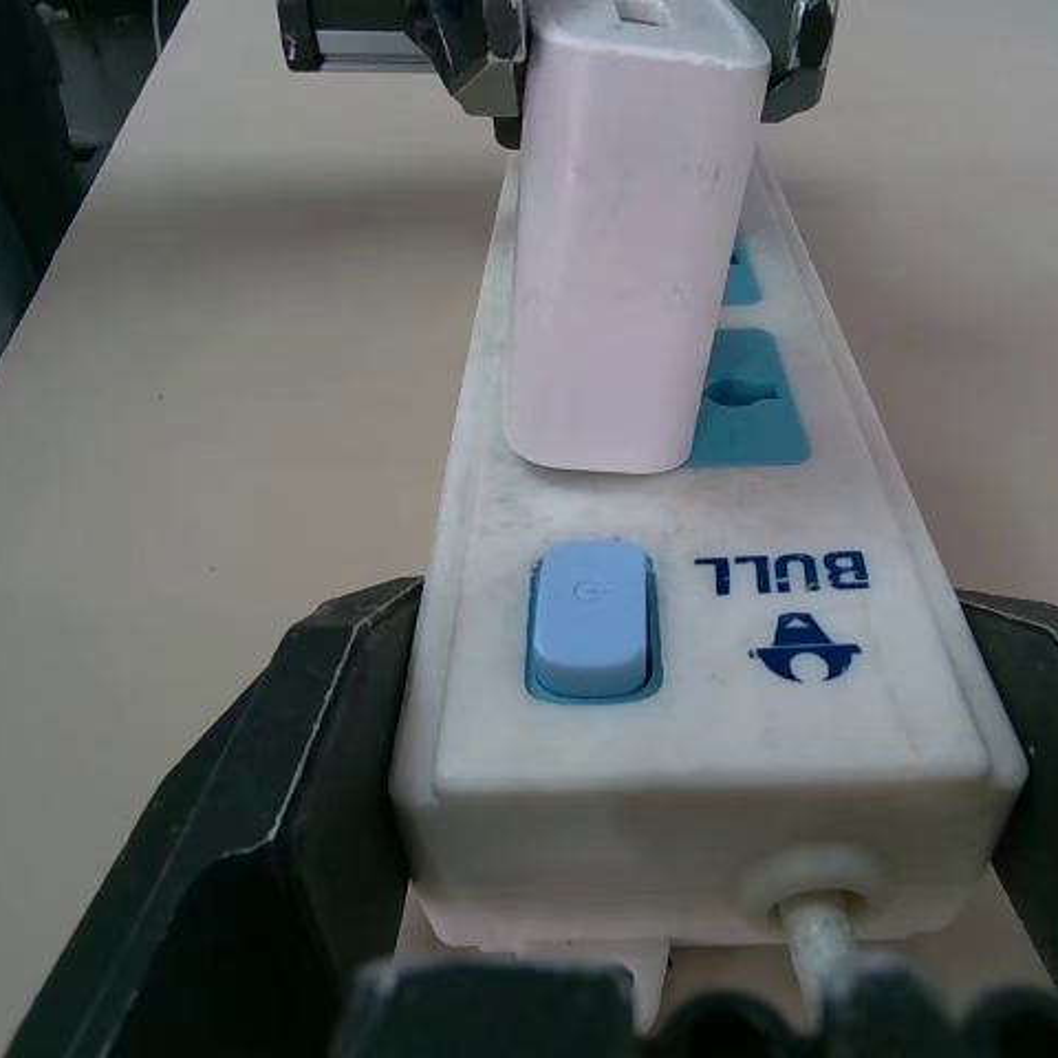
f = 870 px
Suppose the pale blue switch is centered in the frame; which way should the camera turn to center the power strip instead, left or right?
right

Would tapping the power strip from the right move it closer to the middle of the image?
yes

